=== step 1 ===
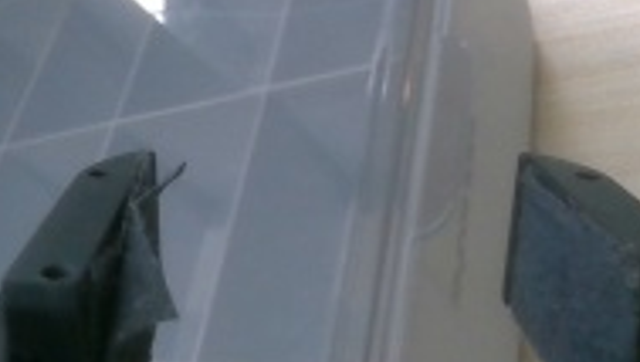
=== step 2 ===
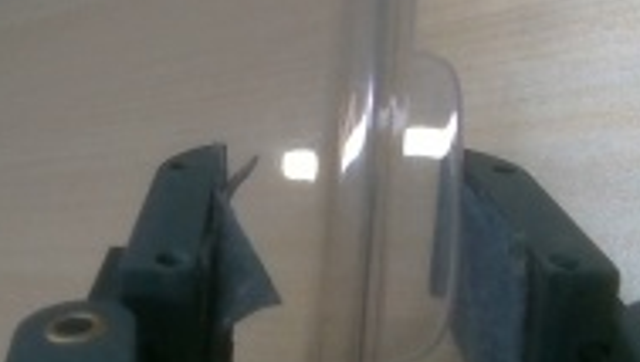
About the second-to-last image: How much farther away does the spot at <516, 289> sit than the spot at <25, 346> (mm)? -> Roughly 35 millimeters.
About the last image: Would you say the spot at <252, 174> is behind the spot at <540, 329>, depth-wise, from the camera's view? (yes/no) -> Yes.
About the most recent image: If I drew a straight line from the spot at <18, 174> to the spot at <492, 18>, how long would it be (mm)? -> Roughly 131 millimeters.
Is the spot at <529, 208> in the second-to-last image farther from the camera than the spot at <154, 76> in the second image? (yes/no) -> No.
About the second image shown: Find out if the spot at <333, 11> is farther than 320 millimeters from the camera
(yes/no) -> No.
